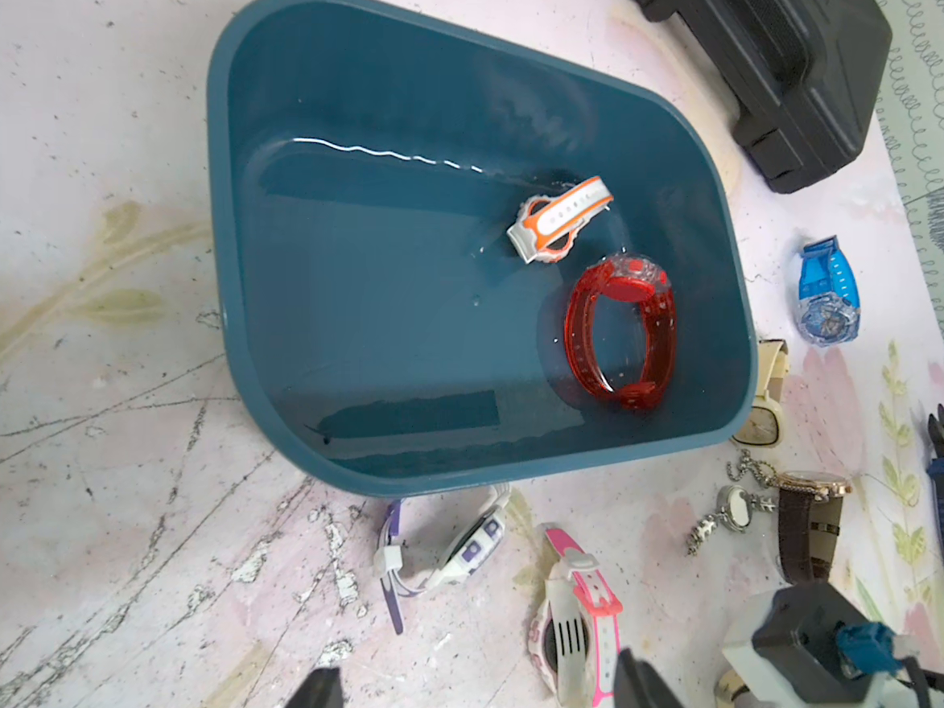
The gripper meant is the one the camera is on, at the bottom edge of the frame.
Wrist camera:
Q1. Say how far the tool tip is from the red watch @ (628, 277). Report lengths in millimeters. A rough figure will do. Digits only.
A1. 231

